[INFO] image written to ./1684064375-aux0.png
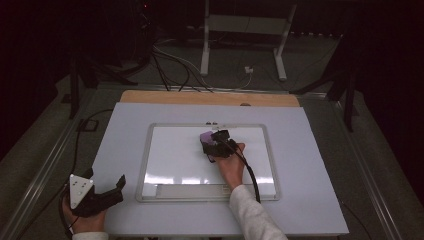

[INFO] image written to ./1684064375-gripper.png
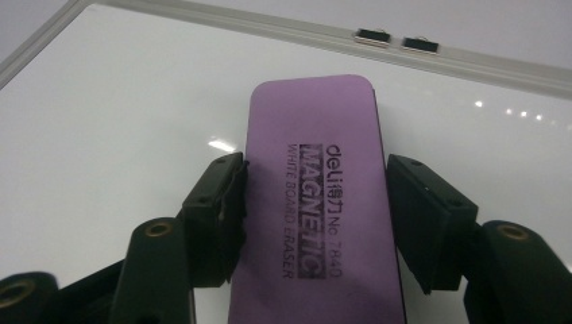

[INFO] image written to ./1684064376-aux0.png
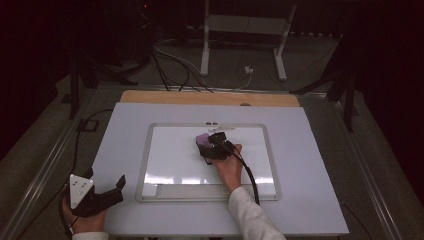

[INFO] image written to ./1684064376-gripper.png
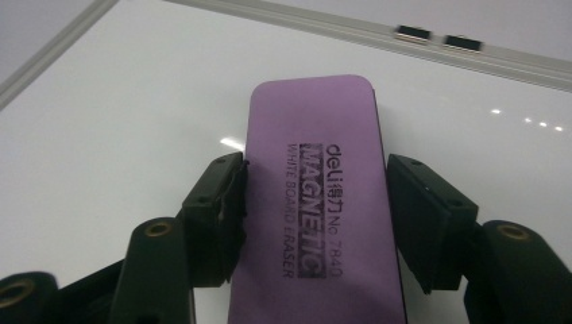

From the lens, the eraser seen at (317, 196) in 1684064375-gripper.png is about 0.09 m away.
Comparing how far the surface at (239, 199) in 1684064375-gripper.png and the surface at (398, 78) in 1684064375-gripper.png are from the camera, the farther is the surface at (398, 78) in 1684064375-gripper.png.
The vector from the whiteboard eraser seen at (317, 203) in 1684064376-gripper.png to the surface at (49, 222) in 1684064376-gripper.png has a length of 0.14 m.
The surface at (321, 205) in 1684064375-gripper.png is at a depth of 0.08 m.
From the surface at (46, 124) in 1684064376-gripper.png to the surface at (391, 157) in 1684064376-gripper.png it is 0.19 m.
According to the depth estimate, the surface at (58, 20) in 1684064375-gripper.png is 0.21 m from the camera.
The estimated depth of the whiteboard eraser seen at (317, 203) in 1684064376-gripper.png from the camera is 0.09 m.
